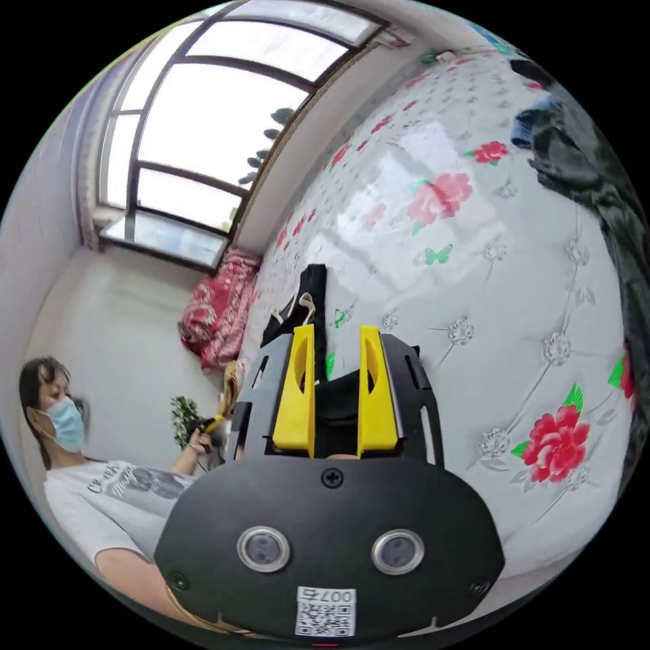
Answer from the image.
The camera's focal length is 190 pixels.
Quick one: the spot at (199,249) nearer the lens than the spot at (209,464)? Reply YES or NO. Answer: NO.
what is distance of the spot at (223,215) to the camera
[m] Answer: About 1.42 m.
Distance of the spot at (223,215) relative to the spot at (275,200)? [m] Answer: About 0.58 m.
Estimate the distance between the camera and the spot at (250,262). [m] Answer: About 1.49 m.
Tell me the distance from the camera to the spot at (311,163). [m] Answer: About 1.04 m.
